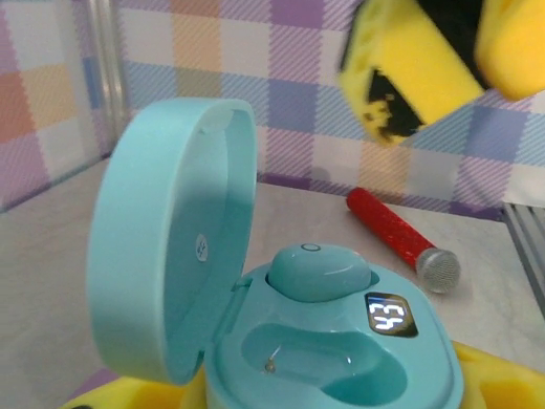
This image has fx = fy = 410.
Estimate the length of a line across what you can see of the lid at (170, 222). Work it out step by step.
True span ≈ 3.8 cm
Edge pixels: (147, 379), (190, 98)
Apparent span = √((190 − 147)² + (379 − 98)²) = 284 px
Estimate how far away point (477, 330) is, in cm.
43.8
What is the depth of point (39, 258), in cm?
47.8
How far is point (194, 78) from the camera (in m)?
0.739
